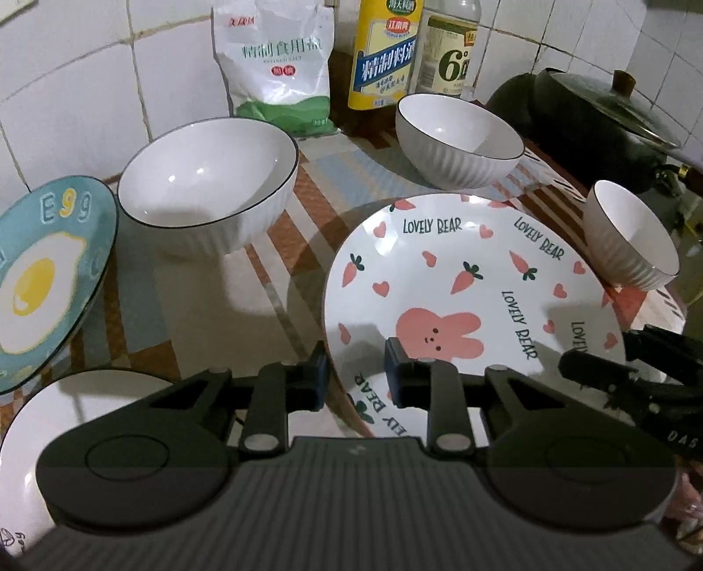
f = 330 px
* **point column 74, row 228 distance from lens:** 19.9 centimeters
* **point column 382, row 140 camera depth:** 32.3 centimeters
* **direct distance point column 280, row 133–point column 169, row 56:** 15.0 centimeters
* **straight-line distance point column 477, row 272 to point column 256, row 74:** 24.9 centimeters
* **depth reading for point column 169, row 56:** 21.2 centimeters
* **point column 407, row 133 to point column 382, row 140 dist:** 8.2 centimeters
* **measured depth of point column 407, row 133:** 24.6 centimeters
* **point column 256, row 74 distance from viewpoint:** 24.6 centimeters
